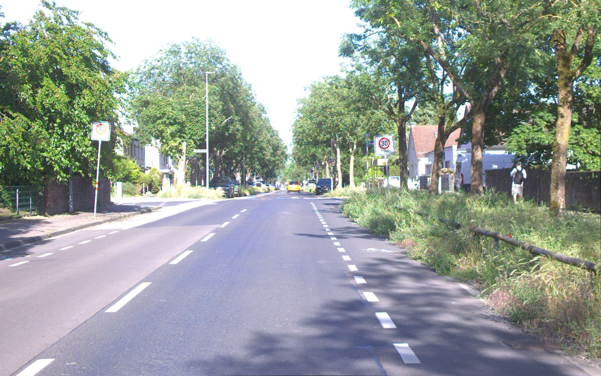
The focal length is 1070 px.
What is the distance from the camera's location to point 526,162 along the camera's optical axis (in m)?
48.8

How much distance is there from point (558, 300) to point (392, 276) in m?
5.00

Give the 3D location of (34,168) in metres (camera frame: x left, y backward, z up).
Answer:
(9.37, -38.06, 0.55)

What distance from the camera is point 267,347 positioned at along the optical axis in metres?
8.91

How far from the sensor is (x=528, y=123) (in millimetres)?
42829

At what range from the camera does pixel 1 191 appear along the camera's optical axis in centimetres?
3189

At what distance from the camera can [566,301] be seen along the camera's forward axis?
10.3 metres

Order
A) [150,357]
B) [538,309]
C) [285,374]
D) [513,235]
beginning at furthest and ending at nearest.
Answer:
[513,235] > [538,309] > [150,357] > [285,374]

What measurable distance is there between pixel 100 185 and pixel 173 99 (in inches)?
1113

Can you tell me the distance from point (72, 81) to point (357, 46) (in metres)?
10.5

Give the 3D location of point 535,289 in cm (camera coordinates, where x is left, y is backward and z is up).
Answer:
(-239, -1083, -105)

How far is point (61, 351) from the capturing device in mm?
8615

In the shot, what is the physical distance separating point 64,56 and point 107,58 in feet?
6.56

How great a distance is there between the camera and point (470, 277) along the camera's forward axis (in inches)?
593

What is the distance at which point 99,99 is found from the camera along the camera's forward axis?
3677cm

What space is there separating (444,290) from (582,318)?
4.31m

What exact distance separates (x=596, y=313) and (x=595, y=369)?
106 cm

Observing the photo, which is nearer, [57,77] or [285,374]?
[285,374]

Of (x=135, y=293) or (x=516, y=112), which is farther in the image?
(x=516, y=112)

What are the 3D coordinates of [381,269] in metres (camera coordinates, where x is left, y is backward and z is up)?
(-1.27, -16.38, -1.30)

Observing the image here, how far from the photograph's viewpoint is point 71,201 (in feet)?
134

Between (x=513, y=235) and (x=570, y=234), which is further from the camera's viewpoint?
(x=513, y=235)

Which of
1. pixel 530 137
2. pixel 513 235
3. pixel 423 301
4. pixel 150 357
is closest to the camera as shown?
pixel 150 357
